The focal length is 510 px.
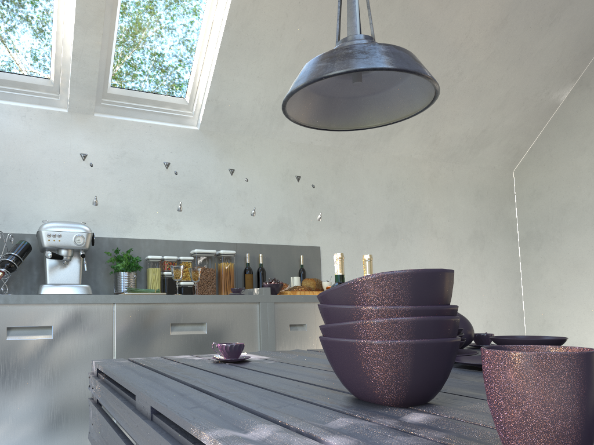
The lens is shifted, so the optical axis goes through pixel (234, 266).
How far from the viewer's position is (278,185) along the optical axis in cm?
419

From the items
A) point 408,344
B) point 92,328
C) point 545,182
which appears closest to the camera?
point 408,344

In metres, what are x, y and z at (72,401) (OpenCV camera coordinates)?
(-0.94, 0.78, 2.90)

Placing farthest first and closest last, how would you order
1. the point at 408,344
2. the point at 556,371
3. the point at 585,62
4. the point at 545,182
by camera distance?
the point at 545,182 > the point at 585,62 > the point at 408,344 > the point at 556,371

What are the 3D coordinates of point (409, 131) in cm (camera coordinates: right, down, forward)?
(158, -120, 456)

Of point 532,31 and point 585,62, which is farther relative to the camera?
point 585,62

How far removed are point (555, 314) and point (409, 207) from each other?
1762 millimetres

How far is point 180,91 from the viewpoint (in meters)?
3.89

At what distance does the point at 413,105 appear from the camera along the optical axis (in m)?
1.51

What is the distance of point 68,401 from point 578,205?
4.69 metres

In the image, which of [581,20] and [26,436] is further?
[581,20]

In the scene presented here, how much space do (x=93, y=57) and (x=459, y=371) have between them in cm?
309

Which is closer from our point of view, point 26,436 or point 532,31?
point 26,436

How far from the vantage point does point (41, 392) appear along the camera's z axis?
285 cm

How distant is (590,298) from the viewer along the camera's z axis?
4.57m

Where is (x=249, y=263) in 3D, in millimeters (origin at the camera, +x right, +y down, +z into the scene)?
(122, -19, 4010)

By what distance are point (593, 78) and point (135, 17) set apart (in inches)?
160

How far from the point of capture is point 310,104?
5.15 ft

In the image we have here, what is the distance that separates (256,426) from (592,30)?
209 inches

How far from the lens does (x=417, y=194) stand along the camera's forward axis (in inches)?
188

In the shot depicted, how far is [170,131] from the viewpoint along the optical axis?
3.87 m

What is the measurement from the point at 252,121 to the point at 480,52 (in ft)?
6.55

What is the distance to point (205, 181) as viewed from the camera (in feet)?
12.9
